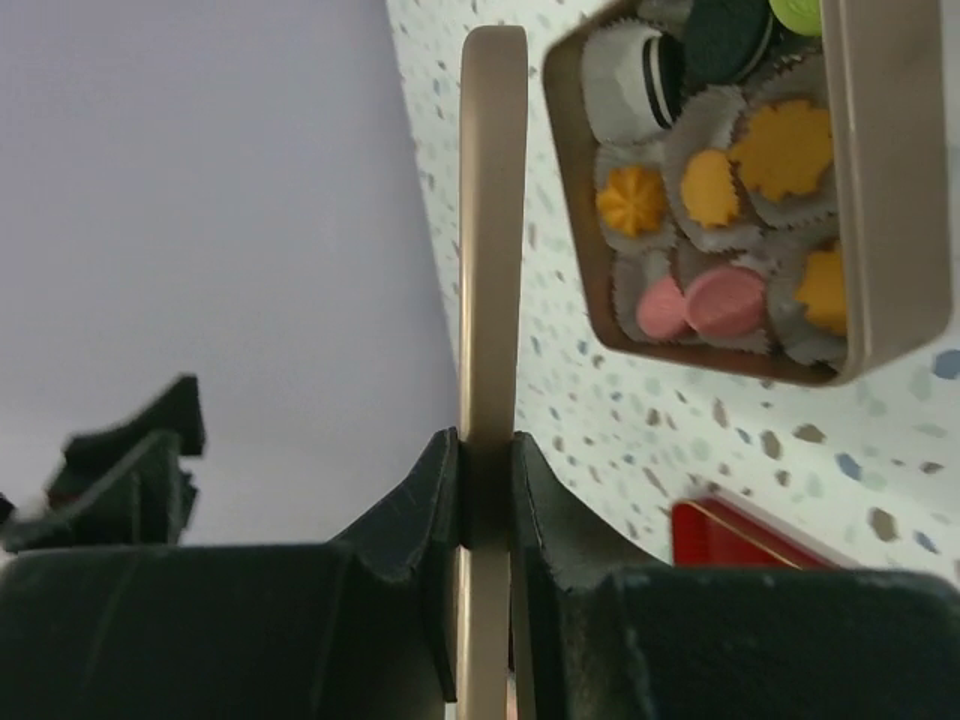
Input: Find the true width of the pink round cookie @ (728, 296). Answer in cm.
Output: 4.0
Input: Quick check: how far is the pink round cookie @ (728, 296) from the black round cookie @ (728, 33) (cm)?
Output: 12.1
